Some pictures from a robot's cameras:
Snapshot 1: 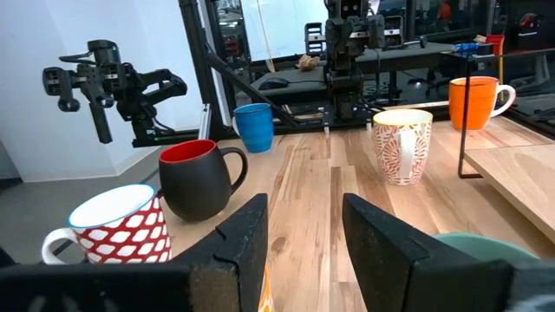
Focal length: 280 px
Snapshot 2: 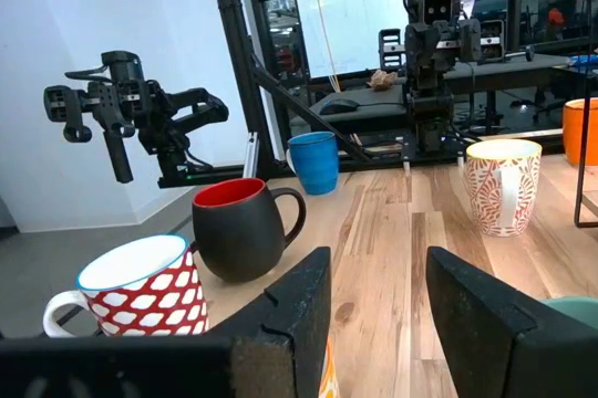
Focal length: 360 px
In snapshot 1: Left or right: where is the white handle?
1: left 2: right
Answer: 1: left
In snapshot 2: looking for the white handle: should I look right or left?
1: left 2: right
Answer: 1: left
